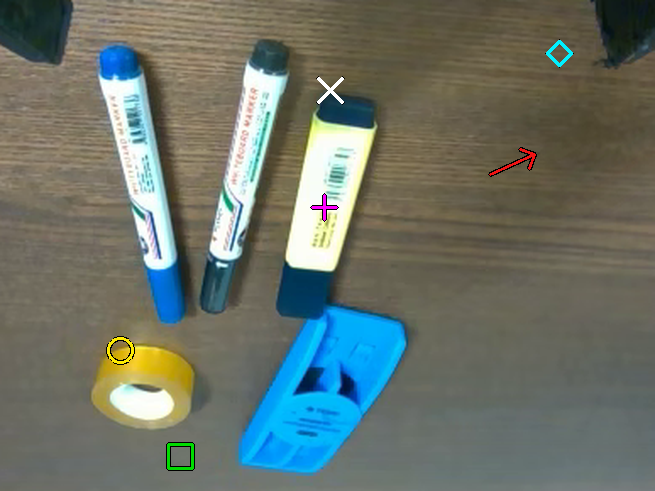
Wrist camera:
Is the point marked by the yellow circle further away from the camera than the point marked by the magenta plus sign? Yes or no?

Yes.

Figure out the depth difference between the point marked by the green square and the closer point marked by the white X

6.7 inches.

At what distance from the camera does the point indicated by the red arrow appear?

9.7 inches.

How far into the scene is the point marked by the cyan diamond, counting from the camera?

8.5 inches.

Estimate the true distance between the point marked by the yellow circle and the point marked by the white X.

7.6 inches.

